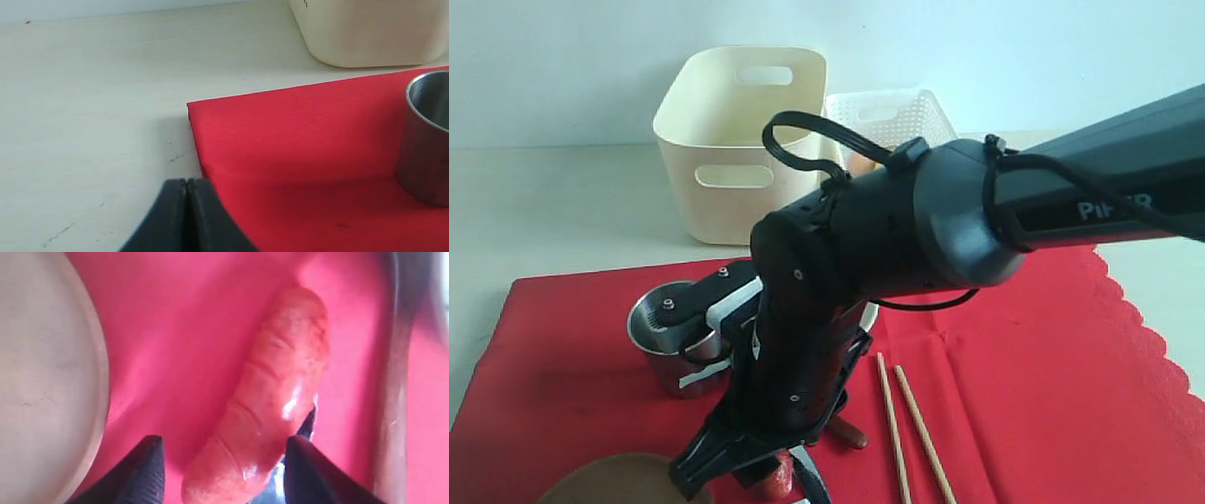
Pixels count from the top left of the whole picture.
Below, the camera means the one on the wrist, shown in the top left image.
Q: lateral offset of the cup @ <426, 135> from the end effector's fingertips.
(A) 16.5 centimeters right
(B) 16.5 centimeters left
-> A
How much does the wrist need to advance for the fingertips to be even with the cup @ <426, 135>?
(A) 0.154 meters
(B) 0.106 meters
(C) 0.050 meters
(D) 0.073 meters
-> A
